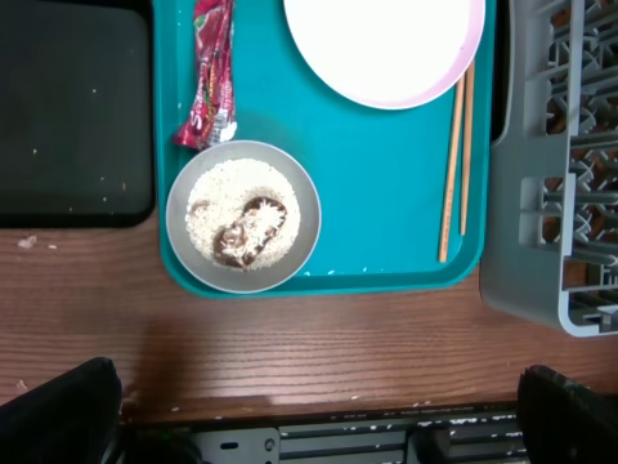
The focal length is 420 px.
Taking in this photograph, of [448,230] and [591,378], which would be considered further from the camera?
[591,378]

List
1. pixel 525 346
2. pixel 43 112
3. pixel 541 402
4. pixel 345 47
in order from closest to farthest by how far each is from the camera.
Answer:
pixel 541 402
pixel 43 112
pixel 345 47
pixel 525 346

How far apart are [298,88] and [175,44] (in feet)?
0.350

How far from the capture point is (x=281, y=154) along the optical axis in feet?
1.093

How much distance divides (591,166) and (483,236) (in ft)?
0.477

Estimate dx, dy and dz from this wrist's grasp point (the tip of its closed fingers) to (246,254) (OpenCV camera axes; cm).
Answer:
(-5.3, -1.5, 25.2)

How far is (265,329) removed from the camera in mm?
389

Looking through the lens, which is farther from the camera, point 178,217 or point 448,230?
point 448,230

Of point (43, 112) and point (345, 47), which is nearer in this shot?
point (43, 112)

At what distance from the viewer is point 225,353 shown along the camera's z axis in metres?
0.383

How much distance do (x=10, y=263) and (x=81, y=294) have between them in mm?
59

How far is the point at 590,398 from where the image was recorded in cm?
7.3

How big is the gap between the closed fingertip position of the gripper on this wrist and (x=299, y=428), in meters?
0.324

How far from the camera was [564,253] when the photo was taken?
327mm

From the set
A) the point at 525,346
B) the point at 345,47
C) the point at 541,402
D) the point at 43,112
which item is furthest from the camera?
the point at 525,346

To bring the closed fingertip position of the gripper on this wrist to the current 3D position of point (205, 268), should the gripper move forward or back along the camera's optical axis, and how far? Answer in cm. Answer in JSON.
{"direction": "forward", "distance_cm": 24.6}

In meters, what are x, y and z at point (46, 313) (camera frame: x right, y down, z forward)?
(-0.218, 0.068, 0.352)

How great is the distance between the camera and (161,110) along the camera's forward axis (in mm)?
339

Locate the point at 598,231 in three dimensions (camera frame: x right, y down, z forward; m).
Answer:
(0.308, -0.001, 0.433)

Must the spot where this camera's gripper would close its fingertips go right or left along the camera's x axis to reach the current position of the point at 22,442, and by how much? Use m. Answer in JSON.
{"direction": "left", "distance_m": 0.047}

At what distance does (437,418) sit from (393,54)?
13.92 inches

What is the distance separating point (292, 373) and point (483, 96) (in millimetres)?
322

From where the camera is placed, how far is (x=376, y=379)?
41.5cm

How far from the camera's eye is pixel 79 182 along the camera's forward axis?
34.5cm

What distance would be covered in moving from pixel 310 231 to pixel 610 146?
29.0cm

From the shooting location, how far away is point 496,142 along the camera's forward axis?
395 millimetres

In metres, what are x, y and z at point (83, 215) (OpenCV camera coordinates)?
(-0.186, -0.013, 0.348)
